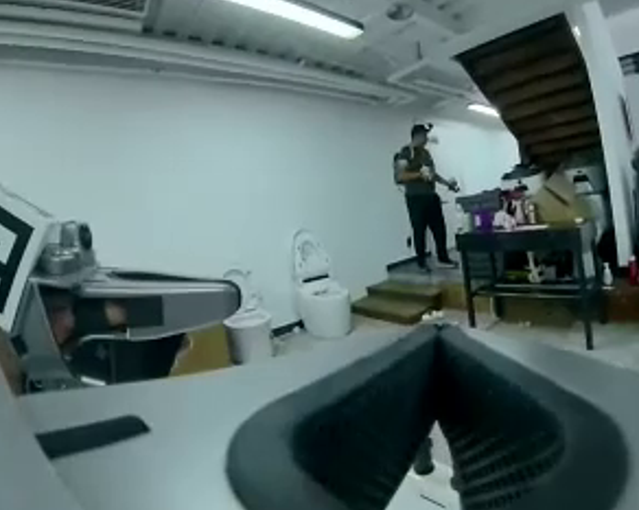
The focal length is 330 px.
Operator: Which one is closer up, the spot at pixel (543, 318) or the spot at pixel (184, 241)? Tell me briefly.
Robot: Pretty sure it's the spot at pixel (543, 318).
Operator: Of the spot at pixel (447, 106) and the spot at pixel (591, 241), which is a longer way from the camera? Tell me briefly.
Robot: That would be the spot at pixel (447, 106).
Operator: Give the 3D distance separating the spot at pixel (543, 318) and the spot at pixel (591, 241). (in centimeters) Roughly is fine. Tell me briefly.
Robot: About 79 centimetres.
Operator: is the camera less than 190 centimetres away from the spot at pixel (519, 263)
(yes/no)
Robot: no
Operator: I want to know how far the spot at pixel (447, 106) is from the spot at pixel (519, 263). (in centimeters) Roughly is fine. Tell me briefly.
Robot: Looks like 323 centimetres.
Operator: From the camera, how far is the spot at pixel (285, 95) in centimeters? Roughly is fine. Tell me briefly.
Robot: Maybe 326 centimetres.
